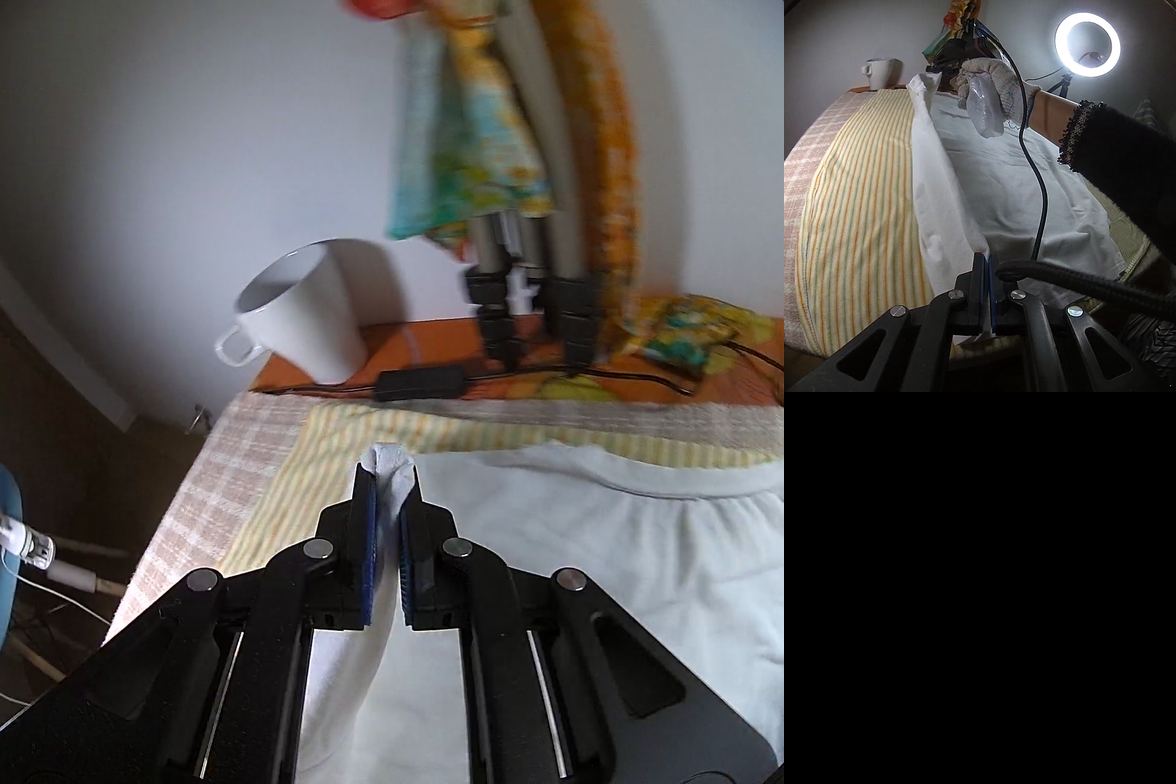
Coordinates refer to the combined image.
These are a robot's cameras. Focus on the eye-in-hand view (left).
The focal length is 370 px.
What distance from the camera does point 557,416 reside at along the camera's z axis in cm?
19.6

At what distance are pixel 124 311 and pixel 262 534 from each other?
564mm

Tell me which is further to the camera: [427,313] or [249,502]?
[427,313]

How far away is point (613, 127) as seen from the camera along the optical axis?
10.8cm

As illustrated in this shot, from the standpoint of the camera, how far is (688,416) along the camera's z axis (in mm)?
156

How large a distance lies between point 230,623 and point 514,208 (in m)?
0.182

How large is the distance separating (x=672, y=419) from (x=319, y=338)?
240 mm

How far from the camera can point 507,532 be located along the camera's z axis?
6.30 inches

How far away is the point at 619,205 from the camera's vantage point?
0.133m

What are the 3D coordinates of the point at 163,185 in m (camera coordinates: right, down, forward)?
(-0.225, -0.202, 0.271)

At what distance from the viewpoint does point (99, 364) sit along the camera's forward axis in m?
0.960

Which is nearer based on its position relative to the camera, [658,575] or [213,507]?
[658,575]

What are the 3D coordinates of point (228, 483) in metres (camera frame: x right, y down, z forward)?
(-0.133, 0.076, 0.276)

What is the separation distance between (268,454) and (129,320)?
0.522 metres

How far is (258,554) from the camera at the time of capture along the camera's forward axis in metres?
0.216

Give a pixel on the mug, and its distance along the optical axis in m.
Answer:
(305,320), 0.250 m

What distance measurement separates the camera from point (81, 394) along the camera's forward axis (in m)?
1.052

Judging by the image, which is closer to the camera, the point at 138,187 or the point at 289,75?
the point at 289,75
